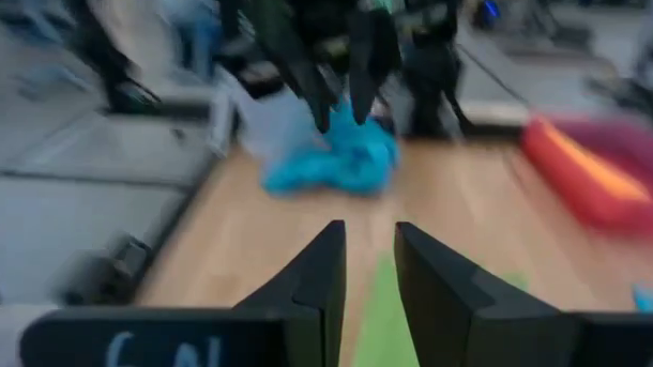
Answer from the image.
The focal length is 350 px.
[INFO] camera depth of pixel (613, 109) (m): 2.94
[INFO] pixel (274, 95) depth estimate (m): 0.32
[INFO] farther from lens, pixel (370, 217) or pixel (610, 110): pixel (610, 110)
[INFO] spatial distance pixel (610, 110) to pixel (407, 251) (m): 3.81
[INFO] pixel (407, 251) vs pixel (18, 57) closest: pixel (407, 251)
